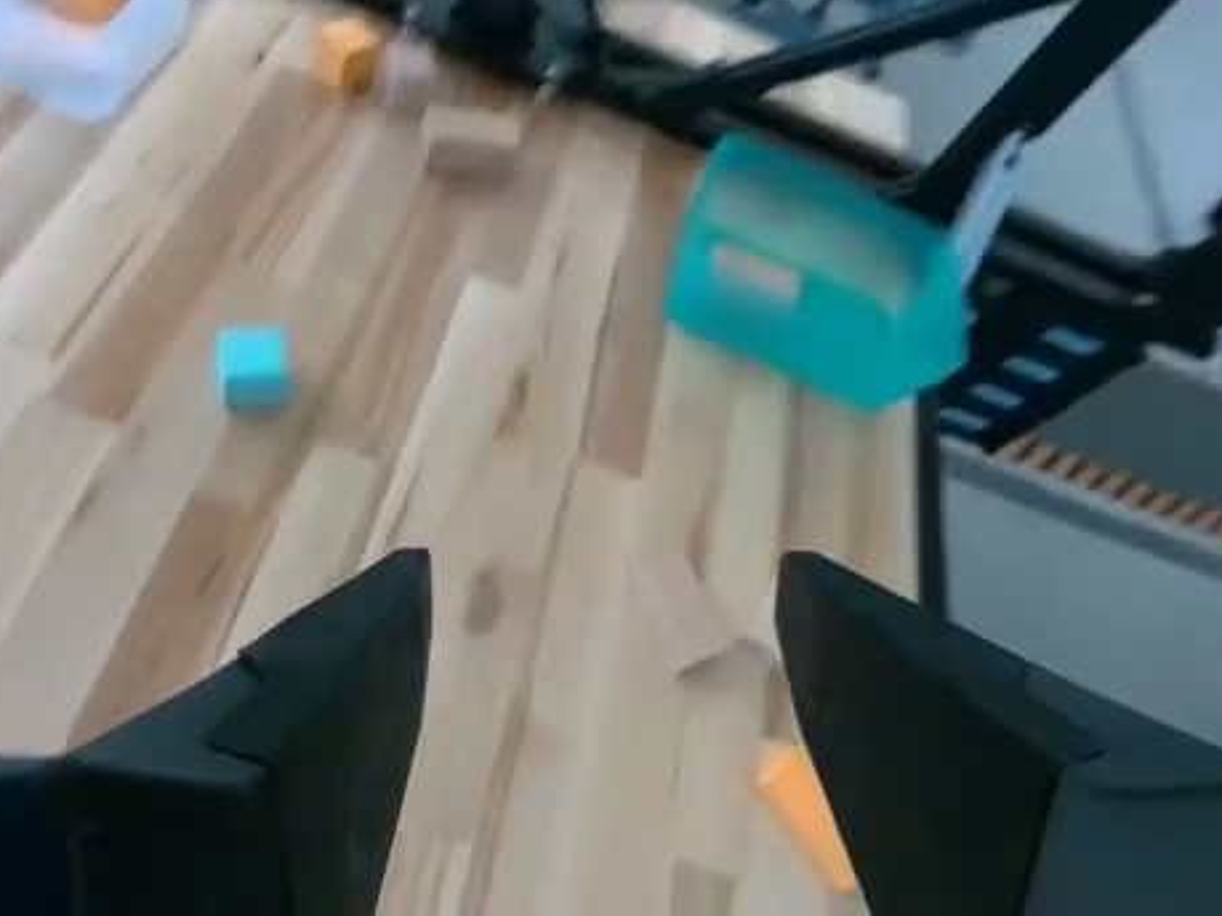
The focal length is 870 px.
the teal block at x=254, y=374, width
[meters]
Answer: 0.033
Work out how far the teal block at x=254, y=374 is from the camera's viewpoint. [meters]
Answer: 0.425
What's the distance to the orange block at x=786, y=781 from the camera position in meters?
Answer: 0.422
